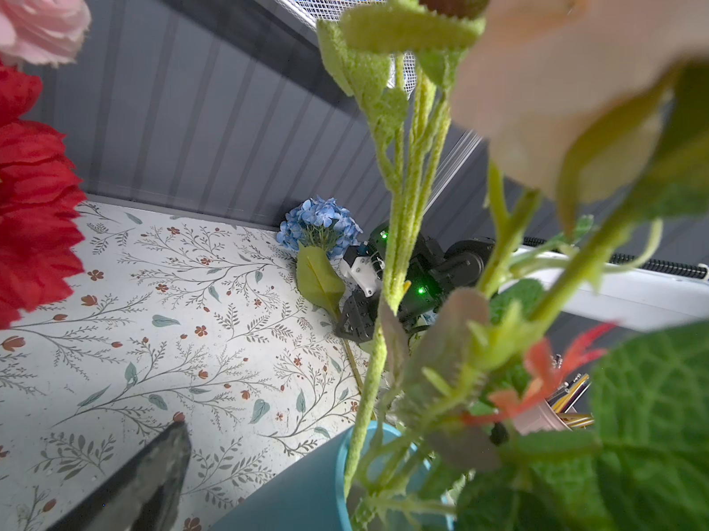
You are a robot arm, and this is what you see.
Is the pink bloom at [36, 30] found on the right side of the jaws from the camera's view?
Answer:
no
Is the gripper lined up with the blue vase to within 40 mm?
Answer:
no
Vertical offset of the pink bloom at [36, 30] w.r.t. gripper axis, end-effector frame.
Answer:
It's 108 mm up.
